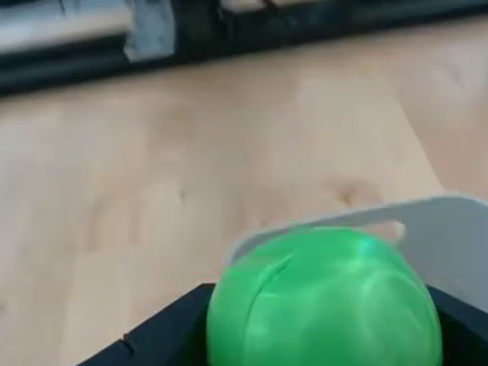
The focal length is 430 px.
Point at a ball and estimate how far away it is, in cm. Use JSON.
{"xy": [323, 324], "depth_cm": 7.5}
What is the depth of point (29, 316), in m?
0.292
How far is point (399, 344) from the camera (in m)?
0.076
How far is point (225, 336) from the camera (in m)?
0.080
